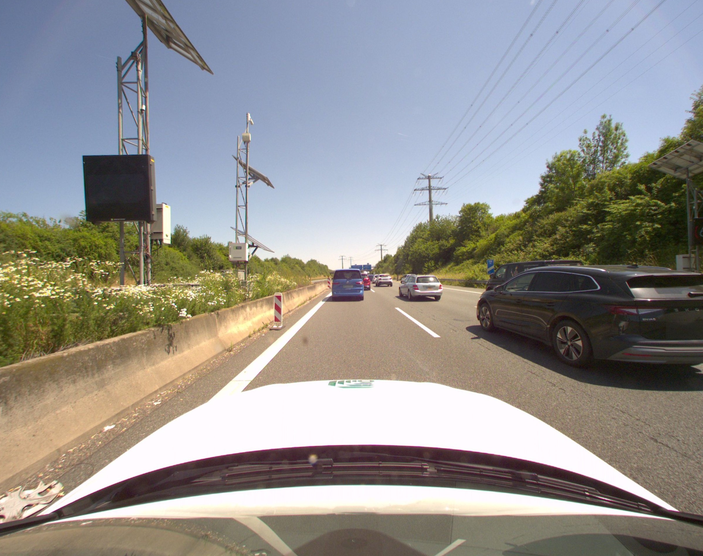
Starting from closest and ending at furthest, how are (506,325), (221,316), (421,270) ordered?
(221,316)
(506,325)
(421,270)

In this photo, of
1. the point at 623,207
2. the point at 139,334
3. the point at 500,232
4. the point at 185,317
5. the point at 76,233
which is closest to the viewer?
the point at 139,334

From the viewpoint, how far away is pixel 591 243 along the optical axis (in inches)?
791

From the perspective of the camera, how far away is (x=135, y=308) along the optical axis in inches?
155

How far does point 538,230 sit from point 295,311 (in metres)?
27.6

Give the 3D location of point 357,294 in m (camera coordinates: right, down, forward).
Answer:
(0.33, 0.91, 16.08)

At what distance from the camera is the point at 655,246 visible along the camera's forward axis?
54.7ft

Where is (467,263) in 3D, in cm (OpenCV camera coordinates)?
(1713, -212, 4200)

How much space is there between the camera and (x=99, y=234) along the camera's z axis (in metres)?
30.2

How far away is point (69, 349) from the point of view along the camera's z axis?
9.21 ft

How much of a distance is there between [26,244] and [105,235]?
739 cm

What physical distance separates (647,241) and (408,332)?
61.5ft

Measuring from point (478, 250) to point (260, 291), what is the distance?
39052 mm

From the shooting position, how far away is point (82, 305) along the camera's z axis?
3543 millimetres

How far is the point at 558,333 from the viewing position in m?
4.85

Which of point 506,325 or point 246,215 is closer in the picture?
point 506,325

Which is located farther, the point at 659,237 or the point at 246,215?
the point at 659,237

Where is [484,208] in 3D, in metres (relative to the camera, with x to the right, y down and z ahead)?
(24.05, -12.49, 51.38)

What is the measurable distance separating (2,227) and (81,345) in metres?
33.6

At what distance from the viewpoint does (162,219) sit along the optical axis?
5.42 metres

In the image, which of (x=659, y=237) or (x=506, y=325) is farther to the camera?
(x=659, y=237)

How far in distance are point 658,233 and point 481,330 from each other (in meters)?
17.5

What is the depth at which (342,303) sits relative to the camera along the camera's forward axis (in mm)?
15477
